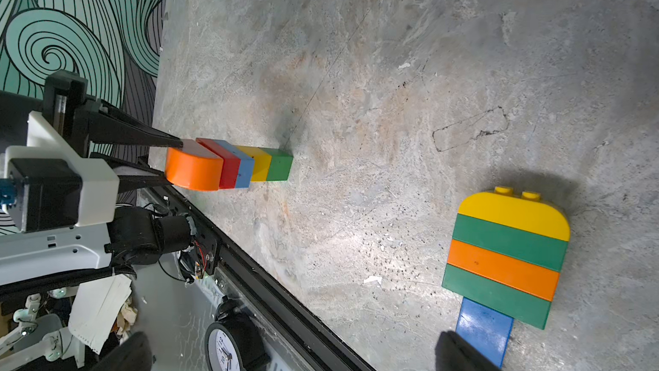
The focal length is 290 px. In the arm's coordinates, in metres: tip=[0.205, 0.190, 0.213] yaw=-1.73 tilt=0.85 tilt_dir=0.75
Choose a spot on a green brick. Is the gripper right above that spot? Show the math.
Green brick: pixel (511, 301)
Where the gripper would land: (443, 258)
Offset right in the picture ≈ 0.043 m
Offset up in the picture ≈ -0.021 m
Picture right, in the arm's axes = (cos(yaw), sin(yaw)) = (cos(-1.73), sin(-1.73)) = (-0.159, -0.987)
Picture up, in the arm's axes = (-sin(yaw), cos(yaw)) = (0.987, -0.159)
Move = offset right × picture right + offset up × picture up = 0.043 × (-0.159, -0.987) + (-0.021) × (0.987, -0.159) = (-0.028, -0.039) m
Goal = tip + move = (0.205, 0.190) + (-0.028, -0.039) = (0.177, 0.151) m
Length of the move = √((-0.028)² + (-0.039)²) = 0.048 m
Lined up (within 0.02 m)? 0.048 ≥ 0.02, so no
